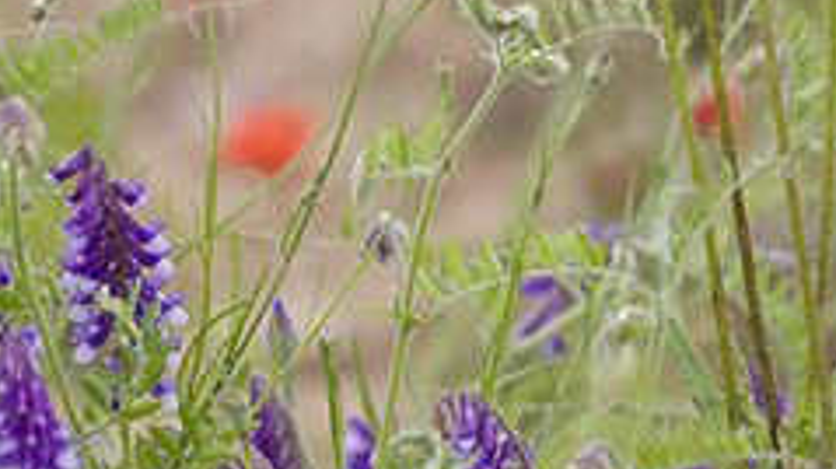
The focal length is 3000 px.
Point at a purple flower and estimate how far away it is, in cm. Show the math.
Pixel: (113, 264)
Opposite edges: (82, 148), (169, 407)
Size in the image = √((169 - 82)² + (407 - 148)²) = 273 px
Actual size ≈ 4.8 cm
Distance from the camera = focal length · actual size / size in the image = 3000 · 4.8 / 273 = 52.7 cm
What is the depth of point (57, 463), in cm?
51.1
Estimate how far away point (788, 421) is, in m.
0.563
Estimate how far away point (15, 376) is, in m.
0.507
